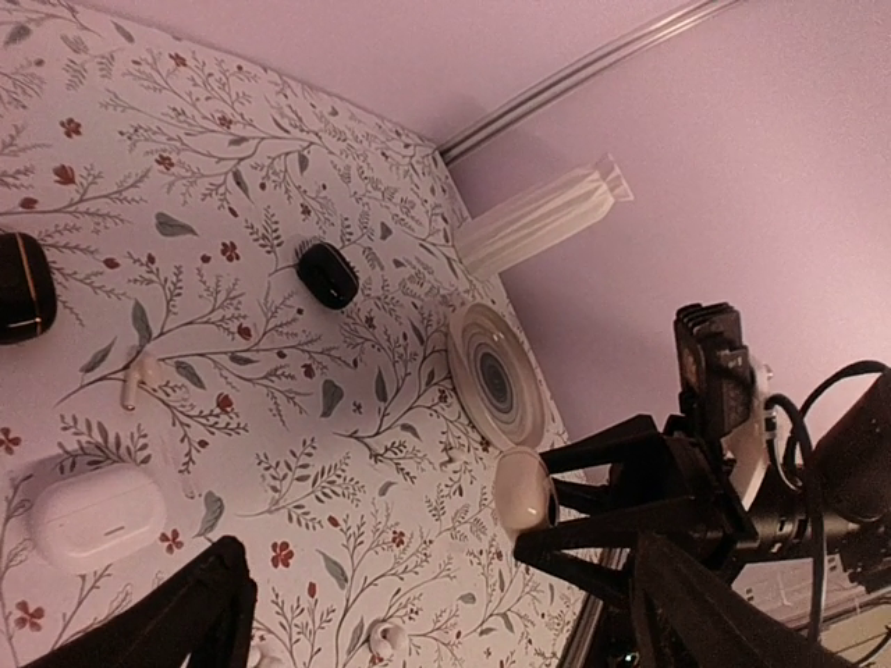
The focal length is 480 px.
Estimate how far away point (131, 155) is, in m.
0.26
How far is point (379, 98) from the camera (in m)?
0.58
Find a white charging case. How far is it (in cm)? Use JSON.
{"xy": [93, 518], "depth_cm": 14.6}
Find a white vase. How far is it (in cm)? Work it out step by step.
Location: (546, 215)
Edge pixels: (528, 191), (555, 243)
Apparent size = sqrt((555 - 528)^2 + (243 - 191)^2) = 59 px
Physical size: about 7.5 cm
Distance from the camera = focal length * physical size / apparent size = 480 * 7.5 / 59 = 61.0 cm
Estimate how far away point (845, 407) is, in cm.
53.4
